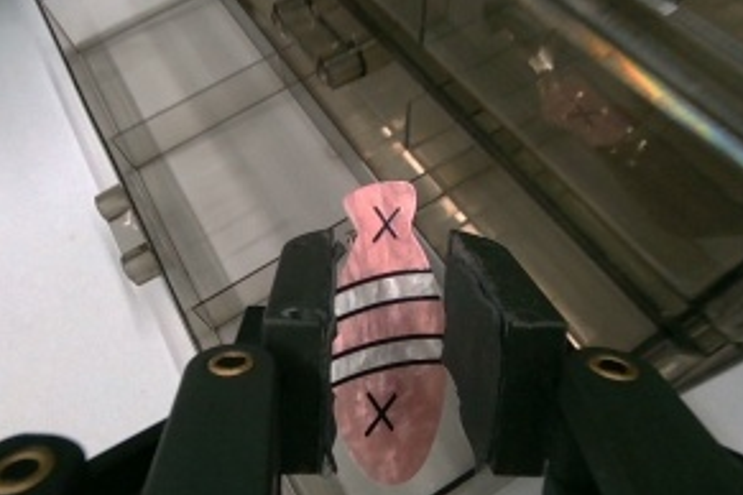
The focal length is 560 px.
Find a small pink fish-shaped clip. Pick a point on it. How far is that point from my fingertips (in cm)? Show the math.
Where the fingertips would meet: pixel (377, 267), depth ≈ 11.2 cm
Small pink fish-shaped clip: pixel (389, 376), depth ≈ 8.6 cm
Ahead = object depth − fingertip depth = 8.6 − 11.2 = -2.6 cm
Right of the fingertips ≈ 0.0 cm
Down from the fingertips ≈ 1.5 cm
Total distance = √(ahead² + right² + down²) = √((-2.6)² + 0.0² + 1.5²) = 3.0 cm
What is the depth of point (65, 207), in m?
0.196
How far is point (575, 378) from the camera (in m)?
0.062
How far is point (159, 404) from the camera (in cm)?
15.8
